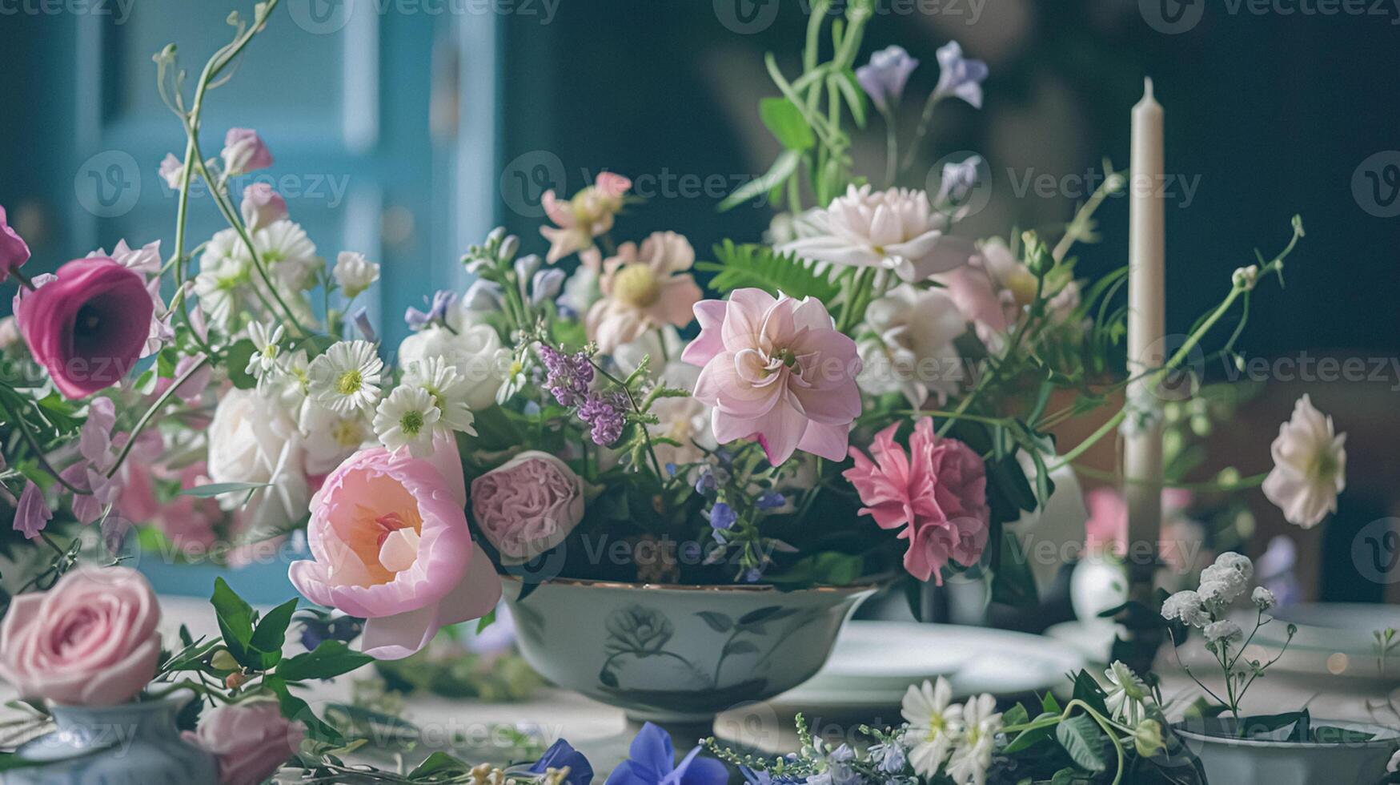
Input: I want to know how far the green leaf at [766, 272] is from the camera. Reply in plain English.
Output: Estimated at 97.9 cm.
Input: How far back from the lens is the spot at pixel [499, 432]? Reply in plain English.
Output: The camera is 94.3 cm from the spot at pixel [499, 432].
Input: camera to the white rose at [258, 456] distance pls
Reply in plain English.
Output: Estimated at 96.5 cm.
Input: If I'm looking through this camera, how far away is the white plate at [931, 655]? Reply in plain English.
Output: About 120.8 cm.
